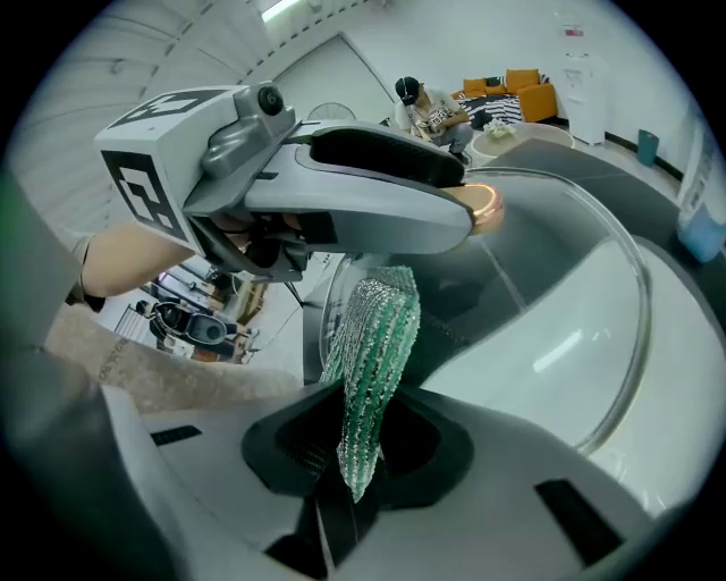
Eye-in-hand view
What depth would a depth sensor at the camera report for the point at <327, 267>? 1.91 m
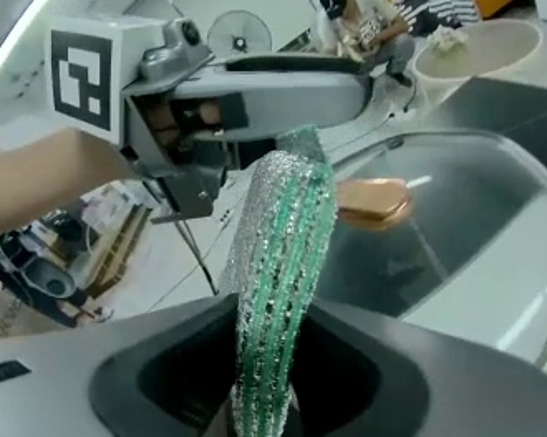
What depth would a depth sensor at the camera report for the point at <135, 5>? 2.48 m
